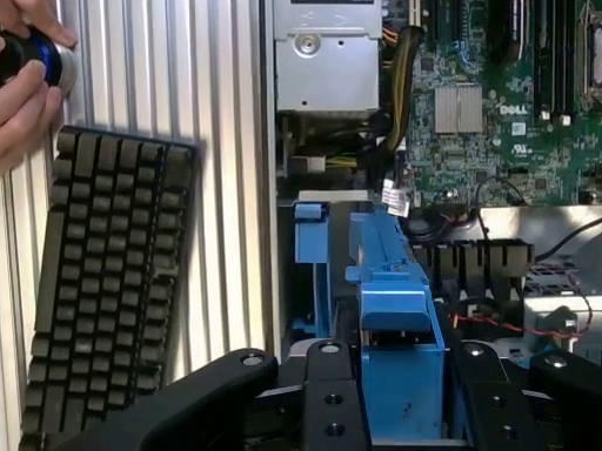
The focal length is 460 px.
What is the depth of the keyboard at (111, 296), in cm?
40.9
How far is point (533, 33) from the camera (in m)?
0.435
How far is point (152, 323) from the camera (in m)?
0.428
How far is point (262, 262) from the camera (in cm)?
46.4
